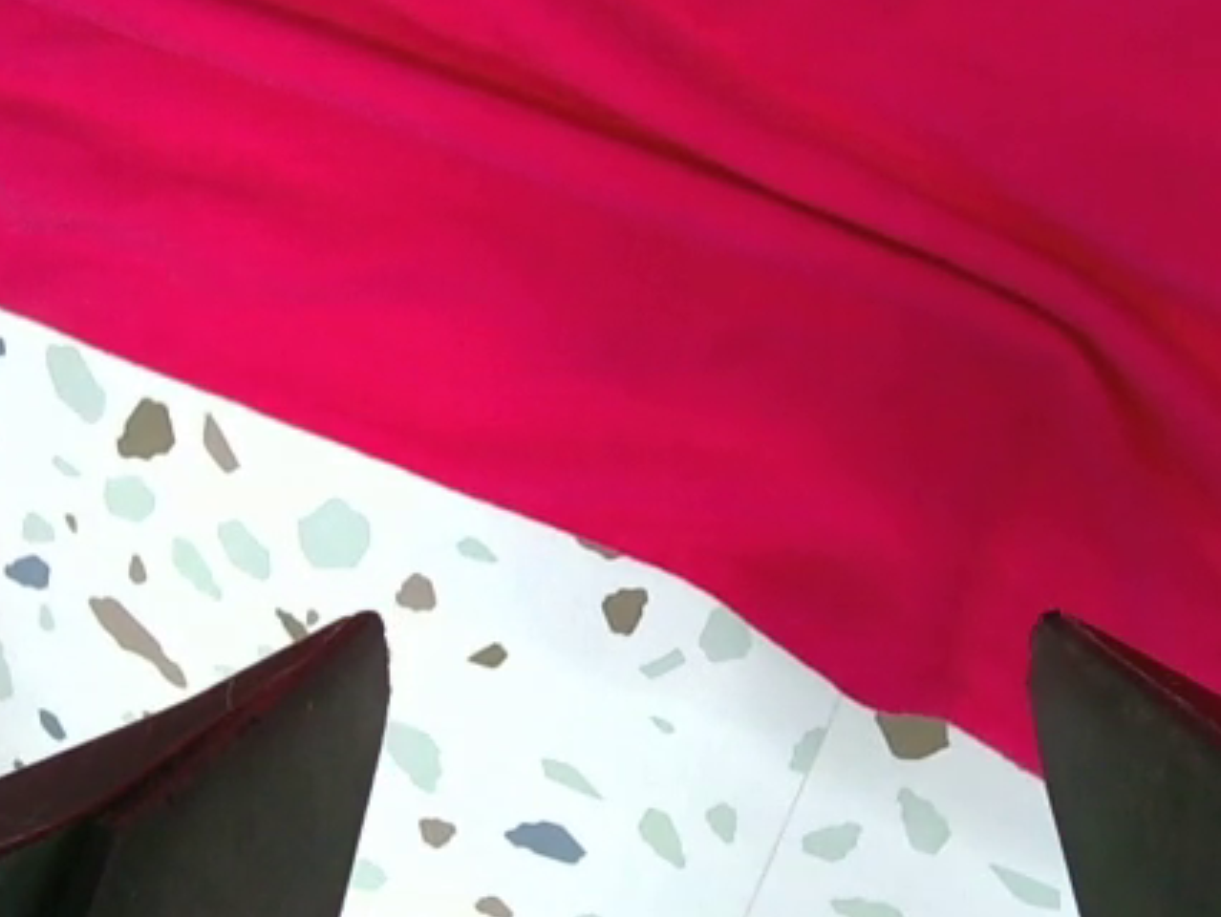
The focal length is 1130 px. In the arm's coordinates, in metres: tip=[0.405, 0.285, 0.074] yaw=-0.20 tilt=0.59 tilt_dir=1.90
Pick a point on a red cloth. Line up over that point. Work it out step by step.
Red cloth: at (938, 222)
Going straight down, the gripper lands at: (814, 490)
Error right in the picture: about 0.019 m
Error up in the picture: about 0.048 m
Picture right, in the arm's axes = (cos(yaw), sin(yaw)) = (cos(-0.20), sin(-0.20)) = (0.980, -0.199)
Picture up, in the arm's axes = (-sin(yaw), cos(yaw)) = (0.199, 0.980)
Move = error right * picture right + error up * picture up = 0.019 * (0.980, -0.199) + 0.048 * (0.199, 0.980) = (0.028, 0.043) m
Goal = tip + move = (0.405, 0.285) + (0.028, 0.043) = (0.433, 0.328) m
Distance to move = sqrt(0.028^2 + 0.043^2) = 0.051 m
Lined up before moving (within 0.02 m)? 0.051 >= 0.02, so no
